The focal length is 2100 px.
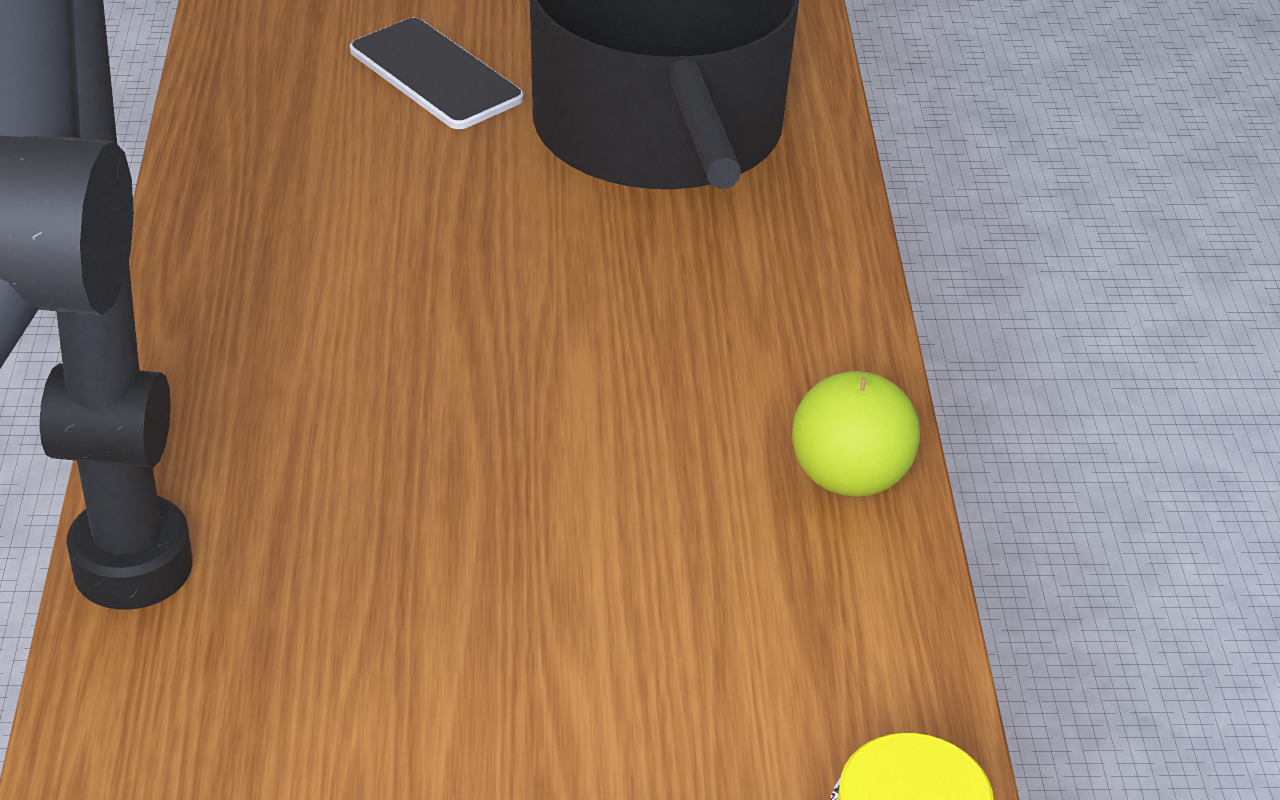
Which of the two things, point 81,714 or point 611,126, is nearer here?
point 81,714

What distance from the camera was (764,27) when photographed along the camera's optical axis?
1.63 meters

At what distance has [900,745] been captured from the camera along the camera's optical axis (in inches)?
40.91

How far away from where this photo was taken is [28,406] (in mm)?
2336

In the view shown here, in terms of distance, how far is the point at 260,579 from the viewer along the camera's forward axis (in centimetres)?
124.4

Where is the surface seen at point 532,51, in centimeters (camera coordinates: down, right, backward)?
(-25.9, -8.0, -156.2)

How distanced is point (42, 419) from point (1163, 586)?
4.541 feet

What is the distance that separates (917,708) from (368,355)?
17.61 inches

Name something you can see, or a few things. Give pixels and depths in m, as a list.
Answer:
- pot [643, 96]: 1.495 m

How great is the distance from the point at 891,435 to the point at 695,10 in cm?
52.5

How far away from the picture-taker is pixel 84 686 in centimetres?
117.8

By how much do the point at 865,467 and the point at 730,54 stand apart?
362 mm

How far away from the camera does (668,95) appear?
149.3 cm

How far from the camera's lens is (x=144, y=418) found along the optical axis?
1.14 meters

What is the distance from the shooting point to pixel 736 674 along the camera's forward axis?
1203mm

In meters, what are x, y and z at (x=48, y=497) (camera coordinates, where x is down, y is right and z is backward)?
(0.104, -0.629, -2.231)

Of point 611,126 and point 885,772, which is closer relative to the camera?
point 885,772

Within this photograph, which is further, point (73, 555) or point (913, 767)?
point (73, 555)
